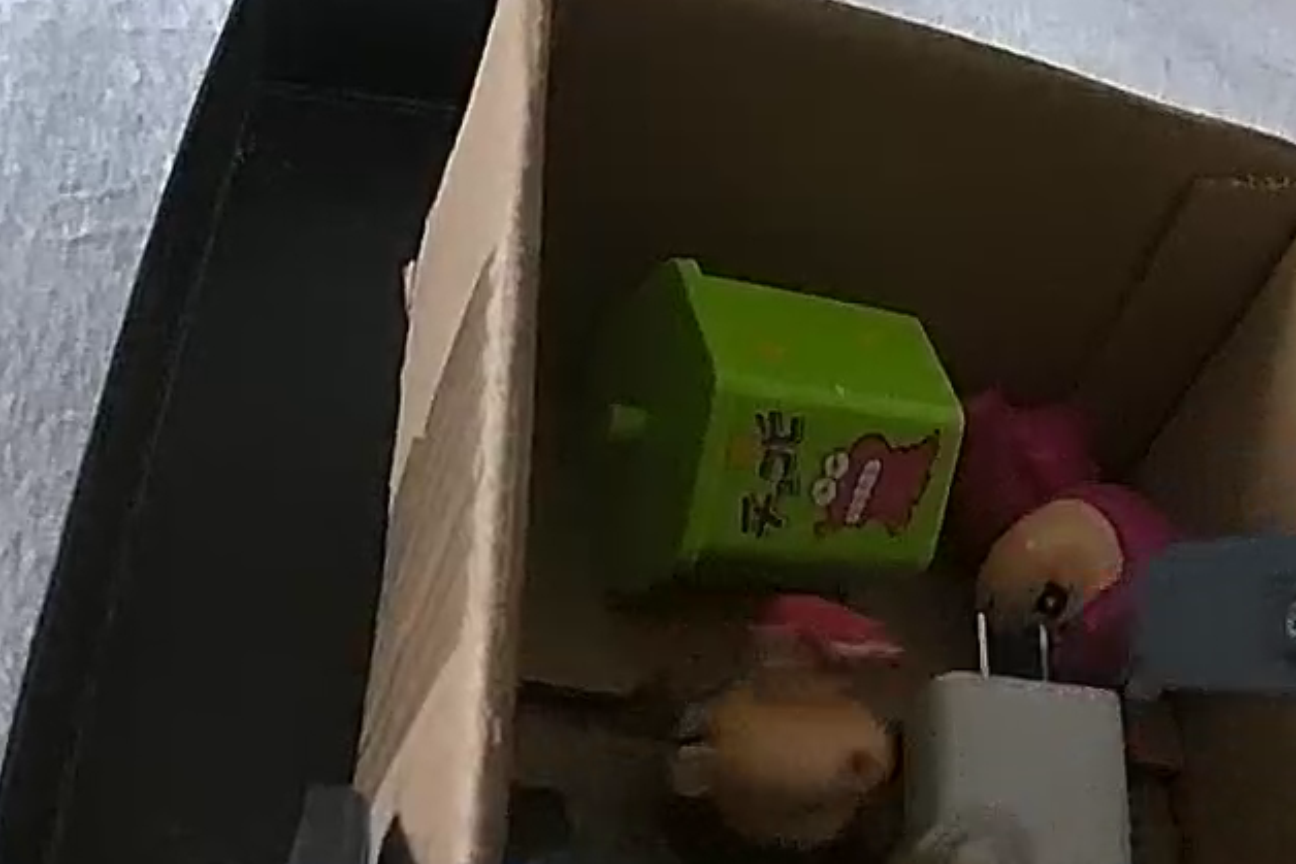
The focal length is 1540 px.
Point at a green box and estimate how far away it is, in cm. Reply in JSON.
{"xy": [779, 458], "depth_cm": 23.7}
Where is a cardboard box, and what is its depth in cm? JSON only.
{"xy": [459, 572], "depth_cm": 15.6}
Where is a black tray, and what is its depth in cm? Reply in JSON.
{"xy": [149, 489], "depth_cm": 27.4}
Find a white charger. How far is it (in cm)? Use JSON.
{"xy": [1026, 768], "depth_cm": 23.1}
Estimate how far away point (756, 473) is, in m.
0.236
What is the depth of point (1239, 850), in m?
0.234
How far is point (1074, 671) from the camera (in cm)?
24.8
